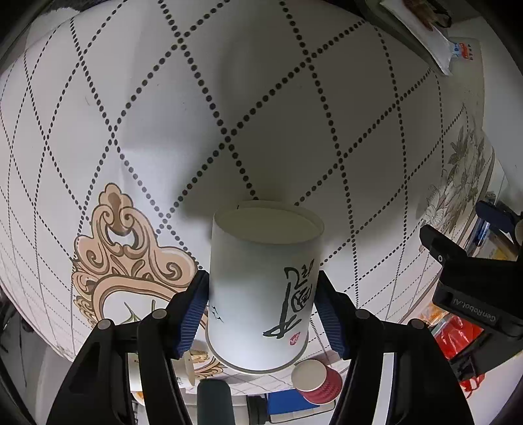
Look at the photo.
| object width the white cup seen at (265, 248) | 5 cm |
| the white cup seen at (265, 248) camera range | 8 cm |
